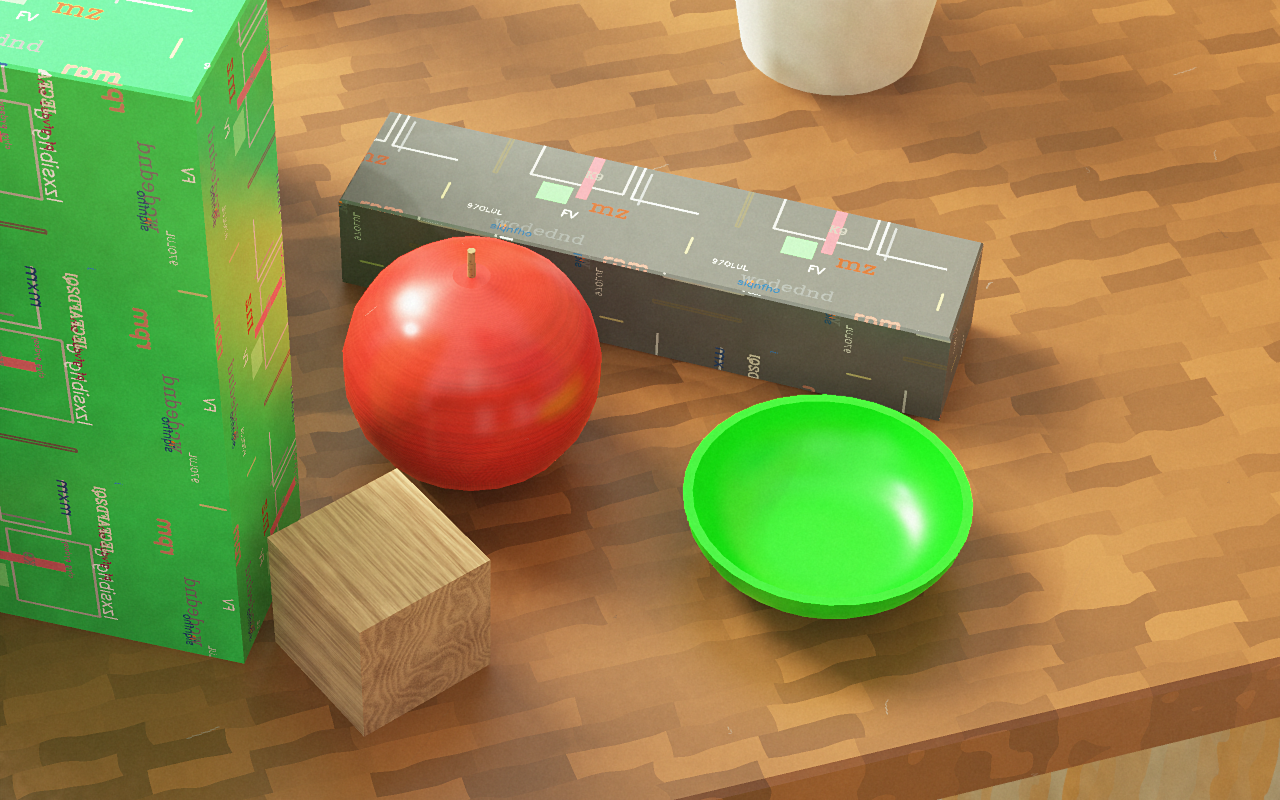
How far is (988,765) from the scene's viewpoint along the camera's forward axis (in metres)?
0.910

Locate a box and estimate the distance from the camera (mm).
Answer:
[683,261], 984 mm

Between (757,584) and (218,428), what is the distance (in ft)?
0.562

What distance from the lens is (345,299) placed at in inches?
40.19

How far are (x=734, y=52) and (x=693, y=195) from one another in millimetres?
131

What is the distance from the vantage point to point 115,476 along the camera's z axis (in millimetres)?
860

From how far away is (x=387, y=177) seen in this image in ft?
3.310

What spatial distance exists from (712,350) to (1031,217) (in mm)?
139

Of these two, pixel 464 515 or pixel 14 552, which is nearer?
pixel 14 552

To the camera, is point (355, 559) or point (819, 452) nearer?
point (355, 559)

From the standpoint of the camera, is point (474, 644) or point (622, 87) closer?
point (474, 644)

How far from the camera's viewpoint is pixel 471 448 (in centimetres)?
91.7

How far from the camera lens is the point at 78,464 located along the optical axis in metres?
0.860

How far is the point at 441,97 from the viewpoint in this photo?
3.604 feet

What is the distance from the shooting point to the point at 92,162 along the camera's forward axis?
2.549 ft

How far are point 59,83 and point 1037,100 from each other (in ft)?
1.490

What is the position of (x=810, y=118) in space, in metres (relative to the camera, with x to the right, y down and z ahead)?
(0.062, -0.102, 1.097)

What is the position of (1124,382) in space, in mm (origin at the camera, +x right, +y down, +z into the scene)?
(160, -6, 1005)
